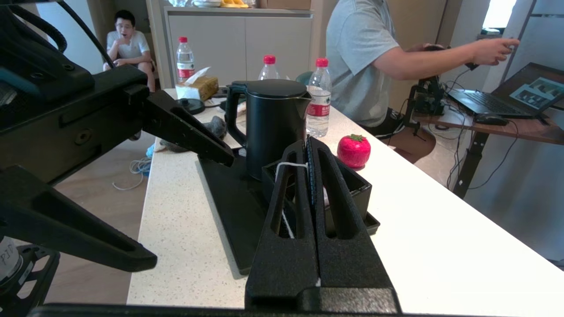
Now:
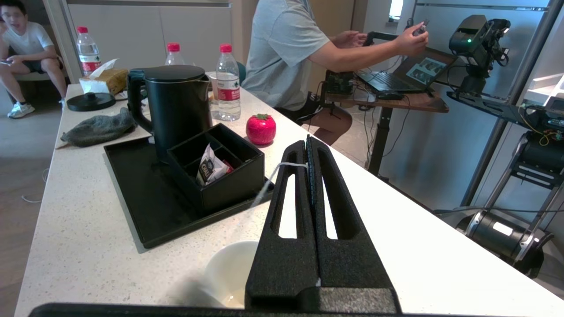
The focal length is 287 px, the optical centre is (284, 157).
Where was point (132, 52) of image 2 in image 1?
[216, 59]
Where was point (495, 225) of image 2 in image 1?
out of view
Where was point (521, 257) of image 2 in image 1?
out of view
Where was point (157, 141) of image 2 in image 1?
[250, 155]
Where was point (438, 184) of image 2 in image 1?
[538, 226]
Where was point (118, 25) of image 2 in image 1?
[207, 34]
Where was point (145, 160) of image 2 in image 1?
[235, 172]
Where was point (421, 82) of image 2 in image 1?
[530, 106]
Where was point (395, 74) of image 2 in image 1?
[494, 94]
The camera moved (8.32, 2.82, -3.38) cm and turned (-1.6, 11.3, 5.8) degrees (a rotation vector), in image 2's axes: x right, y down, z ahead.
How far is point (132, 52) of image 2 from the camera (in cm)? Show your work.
In image 1: (216, 59)
Lens distortion: small
Without the rotation = (216, 59) rotated by (1.6, -11.3, -5.8) degrees = (140, 53)
Shift in x = 140 - 132 = 8 px, too small to triangulate
Depth: about 202.2 cm
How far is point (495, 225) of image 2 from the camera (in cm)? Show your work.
In image 1: out of view, so can't triangulate
Depth: about 99.6 cm
